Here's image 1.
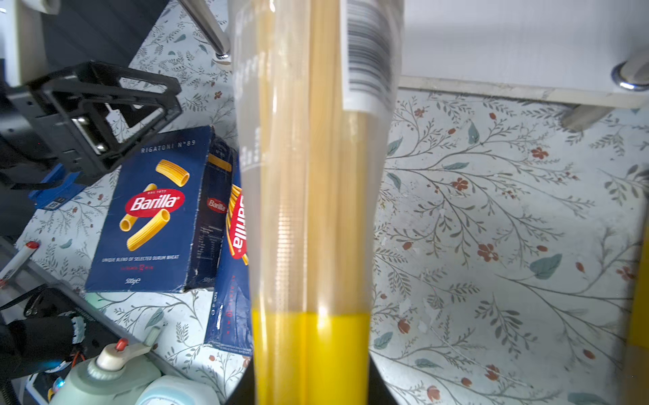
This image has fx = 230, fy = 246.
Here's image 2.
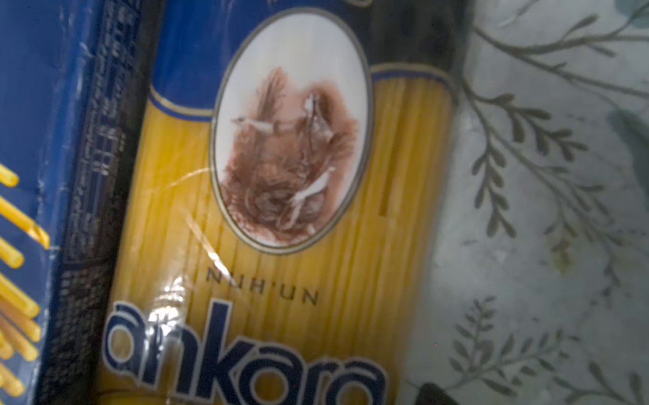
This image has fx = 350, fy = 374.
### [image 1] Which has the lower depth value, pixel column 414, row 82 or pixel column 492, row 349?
pixel column 492, row 349

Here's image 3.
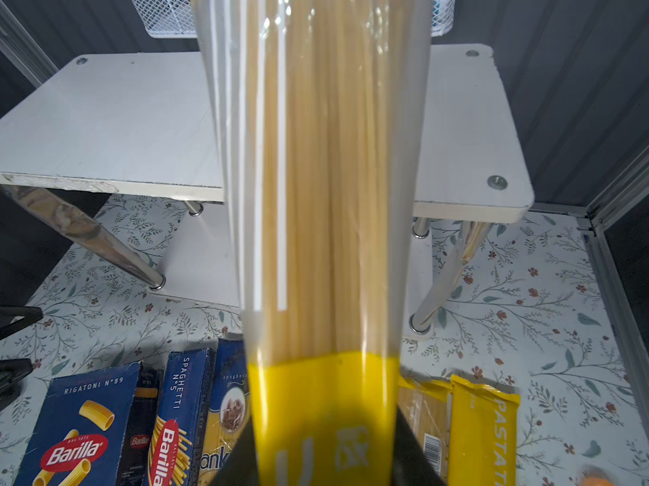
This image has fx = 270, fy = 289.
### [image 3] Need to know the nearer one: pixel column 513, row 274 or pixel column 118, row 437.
pixel column 118, row 437

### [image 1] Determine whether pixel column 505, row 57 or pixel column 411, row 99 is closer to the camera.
pixel column 505, row 57

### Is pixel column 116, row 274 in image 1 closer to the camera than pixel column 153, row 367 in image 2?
no

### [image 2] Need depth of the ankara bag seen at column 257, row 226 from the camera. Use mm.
84 mm

